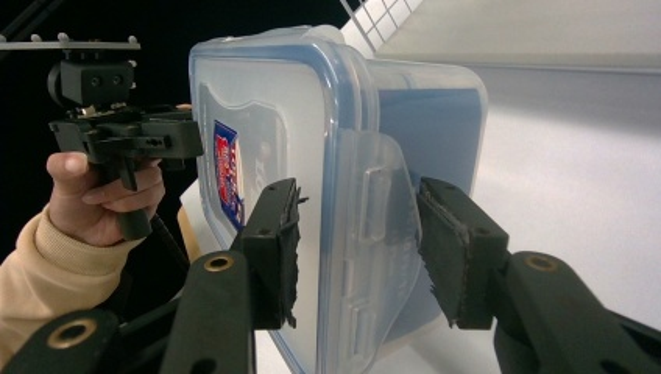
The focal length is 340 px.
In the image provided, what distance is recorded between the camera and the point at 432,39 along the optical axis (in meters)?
0.342

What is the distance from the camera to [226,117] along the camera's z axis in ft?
0.719

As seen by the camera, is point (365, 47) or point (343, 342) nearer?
point (343, 342)

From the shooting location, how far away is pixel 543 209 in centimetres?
18.6

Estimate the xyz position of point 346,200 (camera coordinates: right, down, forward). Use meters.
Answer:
(0.004, 0.003, 0.087)

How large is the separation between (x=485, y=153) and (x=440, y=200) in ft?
0.552

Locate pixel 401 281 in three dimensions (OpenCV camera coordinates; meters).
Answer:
(0.022, 0.029, 0.104)

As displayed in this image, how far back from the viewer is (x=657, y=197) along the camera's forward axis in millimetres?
159

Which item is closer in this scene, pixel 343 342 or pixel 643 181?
pixel 343 342

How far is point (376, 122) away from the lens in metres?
0.085

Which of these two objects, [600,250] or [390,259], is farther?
[600,250]

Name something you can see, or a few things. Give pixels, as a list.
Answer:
- container (267, 94)

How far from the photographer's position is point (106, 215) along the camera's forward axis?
30.7cm

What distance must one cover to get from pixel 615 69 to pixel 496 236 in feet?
0.699

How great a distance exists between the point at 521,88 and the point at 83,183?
34.2 cm

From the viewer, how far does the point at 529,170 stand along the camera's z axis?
205mm

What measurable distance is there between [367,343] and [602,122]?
0.634 feet

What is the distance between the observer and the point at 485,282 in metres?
0.071
